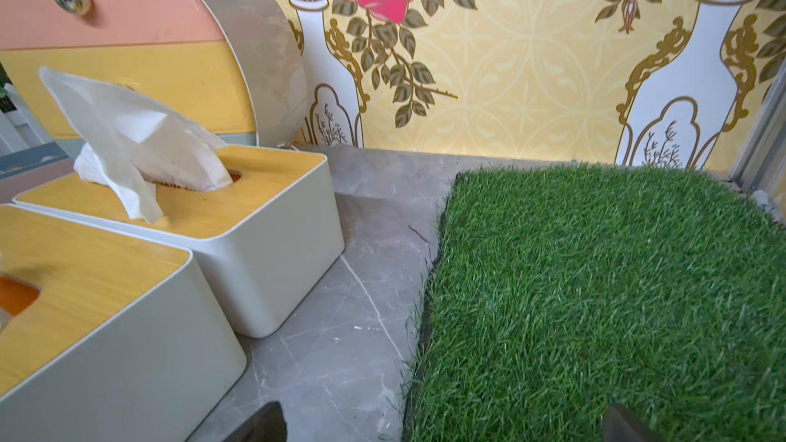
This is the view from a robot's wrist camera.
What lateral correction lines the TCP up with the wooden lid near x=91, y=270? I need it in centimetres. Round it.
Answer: About 20 centimetres to the left, I think.
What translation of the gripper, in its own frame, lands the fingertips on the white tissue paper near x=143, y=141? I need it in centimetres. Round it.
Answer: Go 19 centimetres to the left, 5 centimetres up and 14 centimetres forward.
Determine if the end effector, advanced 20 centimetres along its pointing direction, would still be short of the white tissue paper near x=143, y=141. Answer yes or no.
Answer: no
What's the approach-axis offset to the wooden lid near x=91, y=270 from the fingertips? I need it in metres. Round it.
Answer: 0.09 metres.
